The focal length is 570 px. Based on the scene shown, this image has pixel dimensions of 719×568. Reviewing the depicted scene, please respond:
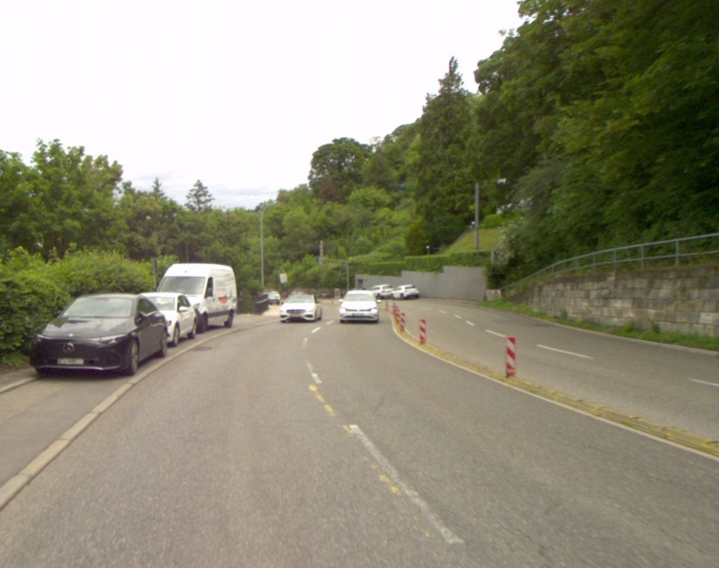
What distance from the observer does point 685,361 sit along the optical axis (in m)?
15.7

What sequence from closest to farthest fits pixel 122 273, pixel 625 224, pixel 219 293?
pixel 122 273, pixel 219 293, pixel 625 224

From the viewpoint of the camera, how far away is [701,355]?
16.6 metres

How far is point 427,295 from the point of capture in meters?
65.9

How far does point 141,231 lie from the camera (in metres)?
45.0

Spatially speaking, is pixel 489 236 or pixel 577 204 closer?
pixel 577 204

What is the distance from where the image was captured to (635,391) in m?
10.6

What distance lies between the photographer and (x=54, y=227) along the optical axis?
20456mm

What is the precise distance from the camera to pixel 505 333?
22.9m

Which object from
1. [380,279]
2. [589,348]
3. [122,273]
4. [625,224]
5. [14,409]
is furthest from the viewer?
[380,279]

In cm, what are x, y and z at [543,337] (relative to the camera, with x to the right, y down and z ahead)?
(553, 180, 2132)

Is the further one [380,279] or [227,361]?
[380,279]

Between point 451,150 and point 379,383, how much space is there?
7076 centimetres

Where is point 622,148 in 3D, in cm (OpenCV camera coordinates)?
(726, -404, 2021)

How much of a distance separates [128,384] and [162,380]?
2.90 ft

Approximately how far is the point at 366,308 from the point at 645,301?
38.4 ft

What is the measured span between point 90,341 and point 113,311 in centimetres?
344

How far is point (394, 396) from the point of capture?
9142 mm

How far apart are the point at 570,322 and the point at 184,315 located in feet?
55.1

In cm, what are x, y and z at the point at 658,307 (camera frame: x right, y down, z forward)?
(798, 72, 1958)

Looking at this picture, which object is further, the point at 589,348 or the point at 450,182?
the point at 450,182

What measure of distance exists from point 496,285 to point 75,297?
40.3 meters

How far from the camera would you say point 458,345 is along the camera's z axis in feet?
57.5
